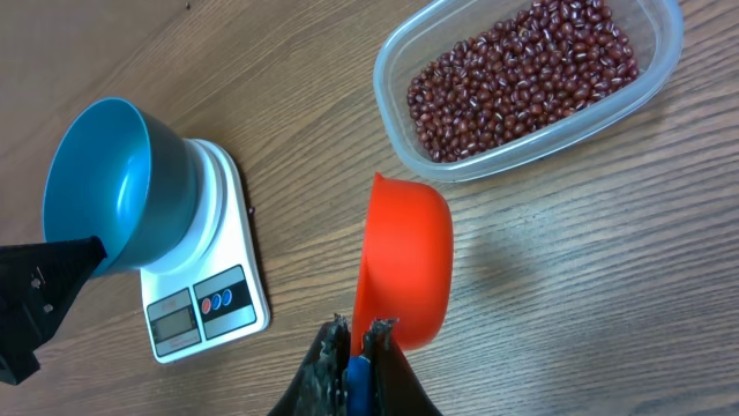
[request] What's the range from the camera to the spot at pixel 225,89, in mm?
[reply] I'd estimate 431mm.
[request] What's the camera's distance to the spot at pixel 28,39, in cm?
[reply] I'd say 48.9cm.
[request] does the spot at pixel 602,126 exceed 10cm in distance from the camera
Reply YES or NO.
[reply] YES.
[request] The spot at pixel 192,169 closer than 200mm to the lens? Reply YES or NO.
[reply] NO.
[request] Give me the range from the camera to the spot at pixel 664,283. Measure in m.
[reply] 0.221m or so.
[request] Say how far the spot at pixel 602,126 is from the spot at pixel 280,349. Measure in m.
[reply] approx 0.299m
